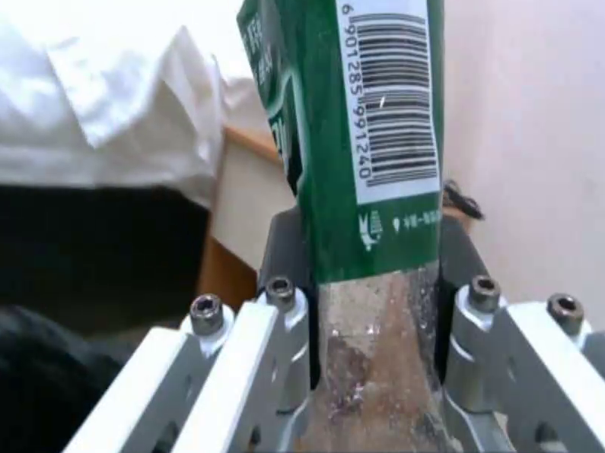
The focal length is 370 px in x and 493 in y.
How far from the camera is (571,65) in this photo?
26.74 inches

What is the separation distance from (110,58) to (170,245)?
377 mm

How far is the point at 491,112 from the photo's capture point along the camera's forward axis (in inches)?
30.39

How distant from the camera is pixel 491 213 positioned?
2.542 ft

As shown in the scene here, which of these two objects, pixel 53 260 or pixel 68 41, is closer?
pixel 68 41

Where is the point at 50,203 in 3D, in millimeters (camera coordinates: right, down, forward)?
(-401, -28, 619)

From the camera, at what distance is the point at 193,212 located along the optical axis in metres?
0.839

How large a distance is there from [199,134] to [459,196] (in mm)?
484

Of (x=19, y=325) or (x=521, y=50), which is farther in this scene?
(x=521, y=50)

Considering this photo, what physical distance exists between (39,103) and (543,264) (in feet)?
2.855

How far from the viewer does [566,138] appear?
688 millimetres

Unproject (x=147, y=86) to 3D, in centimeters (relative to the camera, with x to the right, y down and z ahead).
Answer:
(-20.6, -14.2, 50.7)

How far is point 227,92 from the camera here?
0.776 metres

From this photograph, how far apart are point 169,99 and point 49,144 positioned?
6.19 inches

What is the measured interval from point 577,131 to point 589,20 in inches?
6.32

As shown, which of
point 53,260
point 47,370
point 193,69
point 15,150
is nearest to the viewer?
point 47,370

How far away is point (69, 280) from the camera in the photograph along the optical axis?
2.275 ft

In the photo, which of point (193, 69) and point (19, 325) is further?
point (193, 69)

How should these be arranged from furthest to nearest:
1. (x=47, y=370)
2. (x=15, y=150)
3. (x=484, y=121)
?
1. (x=484, y=121)
2. (x=15, y=150)
3. (x=47, y=370)

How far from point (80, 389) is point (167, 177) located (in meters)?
0.435

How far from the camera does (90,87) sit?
0.506 m

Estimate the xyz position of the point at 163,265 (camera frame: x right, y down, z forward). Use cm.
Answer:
(-29.8, 6.3, 82.8)

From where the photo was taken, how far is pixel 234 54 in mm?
792
